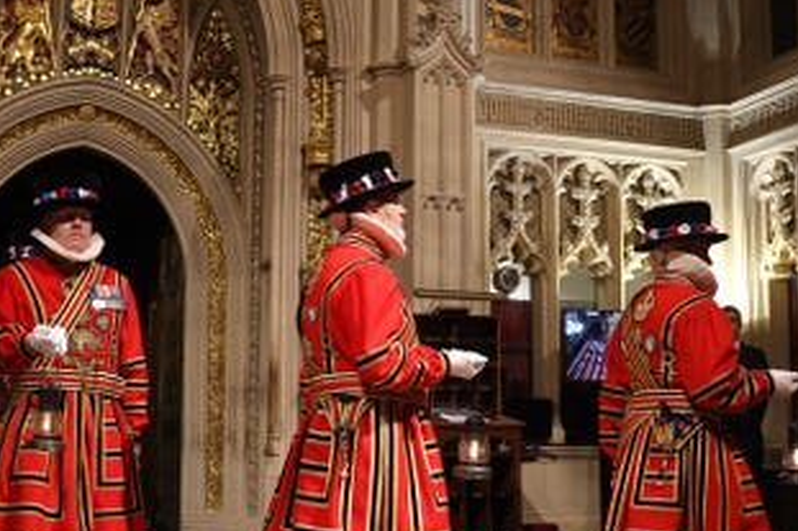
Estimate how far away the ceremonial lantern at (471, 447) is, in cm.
431.2
